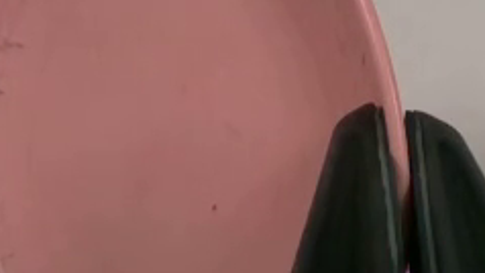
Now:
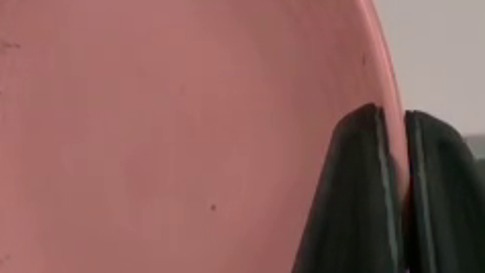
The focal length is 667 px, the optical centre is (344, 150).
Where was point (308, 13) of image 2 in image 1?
moved
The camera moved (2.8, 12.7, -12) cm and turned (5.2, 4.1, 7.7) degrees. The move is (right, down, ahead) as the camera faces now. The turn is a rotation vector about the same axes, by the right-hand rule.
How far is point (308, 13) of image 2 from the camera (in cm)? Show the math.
Same point in image 1: it moved, so can't triangulate
Depth by eye ≈ 13.7 cm
